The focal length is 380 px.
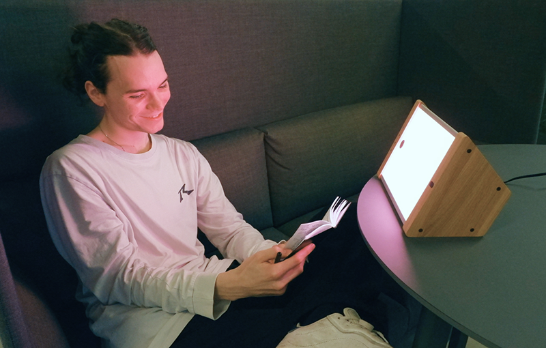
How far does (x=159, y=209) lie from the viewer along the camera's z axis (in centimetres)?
107

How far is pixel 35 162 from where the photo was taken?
1.10 meters

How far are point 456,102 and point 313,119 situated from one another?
2.83 feet

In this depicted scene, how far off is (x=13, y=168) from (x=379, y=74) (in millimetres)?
1789

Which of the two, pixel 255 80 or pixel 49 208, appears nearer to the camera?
pixel 49 208

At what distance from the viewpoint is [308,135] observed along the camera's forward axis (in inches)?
64.2

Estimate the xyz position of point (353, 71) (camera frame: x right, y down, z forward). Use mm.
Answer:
(420, -538, 1984)

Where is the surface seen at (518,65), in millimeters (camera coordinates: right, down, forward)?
(1144, -508, 1766)

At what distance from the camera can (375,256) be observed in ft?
2.81

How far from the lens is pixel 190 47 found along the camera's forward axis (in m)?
1.37

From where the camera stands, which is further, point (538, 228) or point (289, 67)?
point (289, 67)

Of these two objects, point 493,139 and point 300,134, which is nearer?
point 300,134

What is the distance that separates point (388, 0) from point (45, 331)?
2.09 meters

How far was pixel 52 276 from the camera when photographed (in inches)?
41.7

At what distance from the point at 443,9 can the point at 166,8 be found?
1.44 m

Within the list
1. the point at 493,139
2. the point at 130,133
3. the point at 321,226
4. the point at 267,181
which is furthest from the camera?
the point at 493,139

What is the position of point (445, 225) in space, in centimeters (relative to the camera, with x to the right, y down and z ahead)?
(40, 12, 88)

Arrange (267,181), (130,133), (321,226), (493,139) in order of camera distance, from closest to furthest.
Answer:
(321,226)
(130,133)
(267,181)
(493,139)

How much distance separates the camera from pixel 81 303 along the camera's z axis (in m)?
1.12

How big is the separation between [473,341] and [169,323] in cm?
124

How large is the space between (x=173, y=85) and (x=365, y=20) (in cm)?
113

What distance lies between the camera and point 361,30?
195 cm

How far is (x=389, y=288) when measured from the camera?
1226 mm
